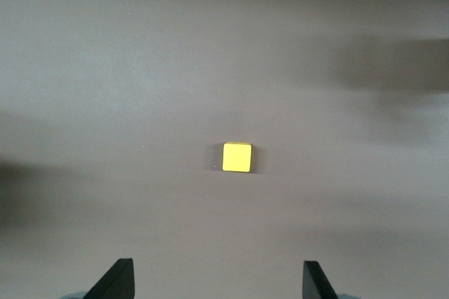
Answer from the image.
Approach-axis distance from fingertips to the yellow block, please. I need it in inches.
14.2 inches
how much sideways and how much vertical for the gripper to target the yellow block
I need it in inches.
right: 0.3 inches, up: 1.5 inches
